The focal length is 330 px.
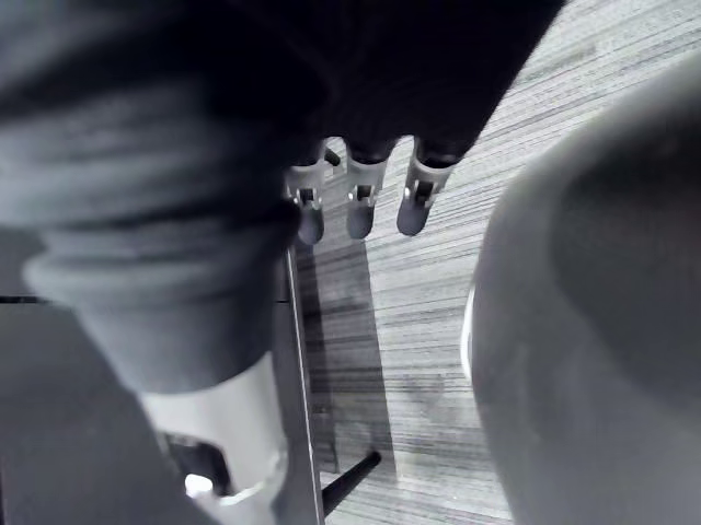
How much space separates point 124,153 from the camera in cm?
4.4

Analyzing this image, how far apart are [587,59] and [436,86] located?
62.8cm

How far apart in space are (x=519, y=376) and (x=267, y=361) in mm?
232

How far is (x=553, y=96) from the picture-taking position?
52.5 cm

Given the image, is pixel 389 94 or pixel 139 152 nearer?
pixel 139 152

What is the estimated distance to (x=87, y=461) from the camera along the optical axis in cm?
28.2

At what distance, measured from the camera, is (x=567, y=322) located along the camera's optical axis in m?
0.209

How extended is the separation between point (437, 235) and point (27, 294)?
587 millimetres

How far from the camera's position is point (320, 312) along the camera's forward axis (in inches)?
32.12

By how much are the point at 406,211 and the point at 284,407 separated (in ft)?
1.283

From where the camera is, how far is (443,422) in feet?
2.050

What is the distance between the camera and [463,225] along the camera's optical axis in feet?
1.999

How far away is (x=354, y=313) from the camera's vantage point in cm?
75.5

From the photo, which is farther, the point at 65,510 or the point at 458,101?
the point at 65,510

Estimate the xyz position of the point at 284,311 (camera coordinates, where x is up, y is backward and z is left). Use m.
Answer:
(-0.057, -0.506, 0.088)

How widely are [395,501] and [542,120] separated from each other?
0.764m

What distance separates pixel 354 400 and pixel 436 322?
27.2 centimetres

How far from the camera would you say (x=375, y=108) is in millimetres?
74

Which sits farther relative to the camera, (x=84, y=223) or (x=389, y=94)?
(x=389, y=94)

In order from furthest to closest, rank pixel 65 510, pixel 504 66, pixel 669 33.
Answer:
pixel 669 33, pixel 65 510, pixel 504 66

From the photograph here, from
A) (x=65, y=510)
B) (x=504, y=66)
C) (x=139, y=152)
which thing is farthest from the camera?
(x=65, y=510)

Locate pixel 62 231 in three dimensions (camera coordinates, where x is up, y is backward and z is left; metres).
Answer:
(0.006, -0.049, 0.042)

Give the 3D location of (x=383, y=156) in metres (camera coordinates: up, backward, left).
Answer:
(0.046, -0.129, -0.017)
